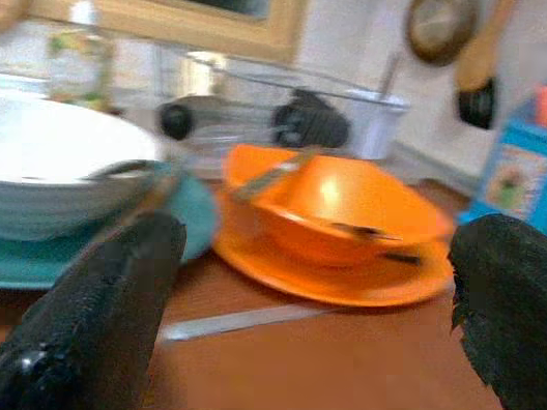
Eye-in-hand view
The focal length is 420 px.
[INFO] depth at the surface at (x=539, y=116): 50.5 centimeters
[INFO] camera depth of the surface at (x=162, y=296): 8.9 centimeters
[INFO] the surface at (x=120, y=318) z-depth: 6.8 centimeters
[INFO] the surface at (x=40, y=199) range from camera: 22.3 centimeters
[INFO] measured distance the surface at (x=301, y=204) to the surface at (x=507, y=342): 34.7 centimeters
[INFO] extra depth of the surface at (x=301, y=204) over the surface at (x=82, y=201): 18.5 centimeters
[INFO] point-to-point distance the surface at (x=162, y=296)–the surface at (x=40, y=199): 16.9 centimeters
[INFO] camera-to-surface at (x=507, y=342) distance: 7.7 centimeters
